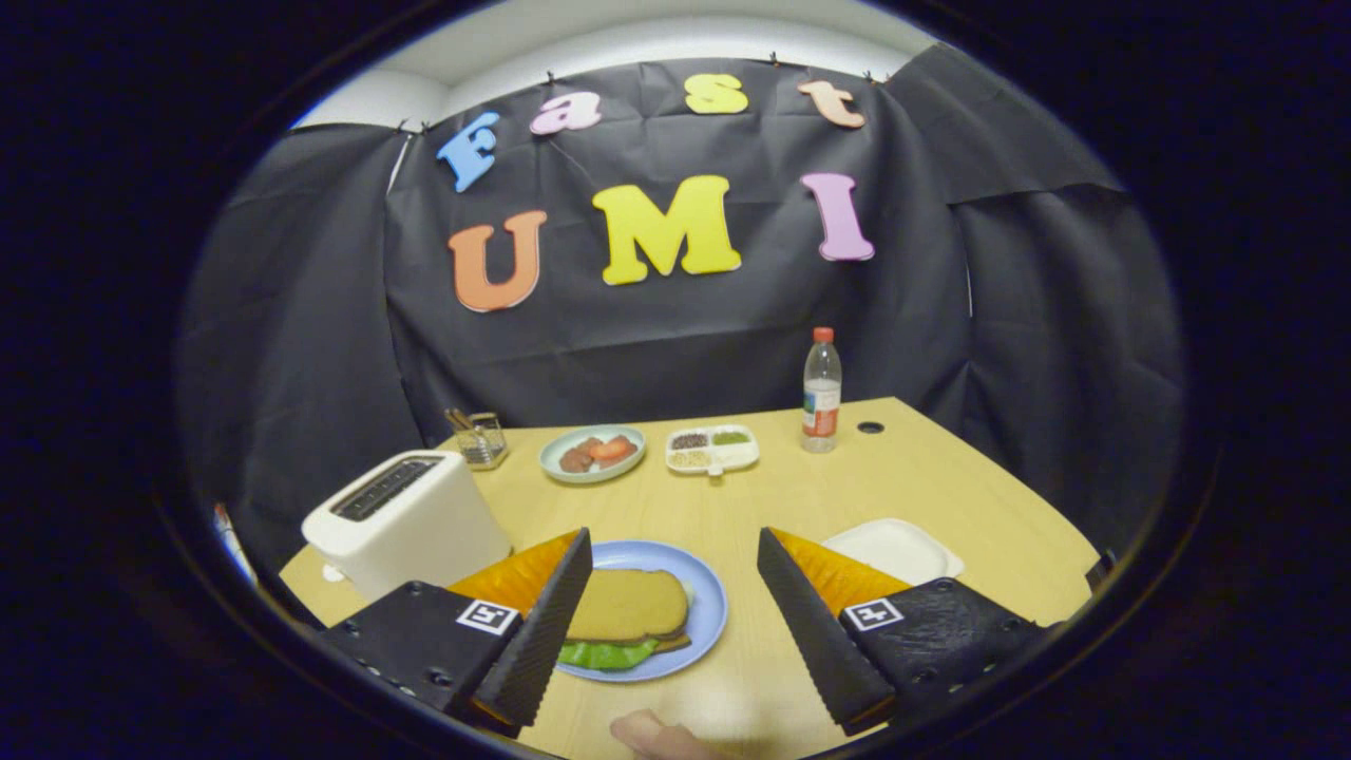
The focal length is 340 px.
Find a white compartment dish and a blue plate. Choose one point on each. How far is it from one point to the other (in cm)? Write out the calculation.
White compartment dish: at (711, 449), depth ≈ 59.5 cm
Blue plate: at (705, 604), depth ≈ 24.8 cm
Offset across the image ≈ 10.5 cm
Depth offset = 59.5 − 24.8 = 34.7 cm
Distance = √(offset across the image² + depth offset²) = √(10.5² + 34.7²) = 36.3 cm
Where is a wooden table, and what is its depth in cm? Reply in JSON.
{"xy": [802, 496], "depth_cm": 44.4}
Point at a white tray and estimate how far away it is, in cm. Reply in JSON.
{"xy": [895, 549], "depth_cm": 28.0}
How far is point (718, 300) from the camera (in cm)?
84.2
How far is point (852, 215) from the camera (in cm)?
73.6
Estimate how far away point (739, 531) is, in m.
0.387
